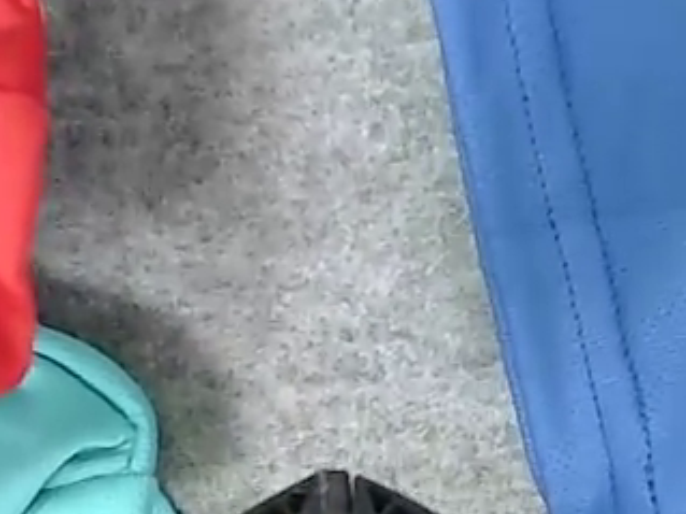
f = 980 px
Estimate how far from the lens point [398, 231] is. It's 173 mm away.
Range to point [295, 207]? 174 mm.
How far is point [325, 46] from me, looking through this camera? 172 mm.
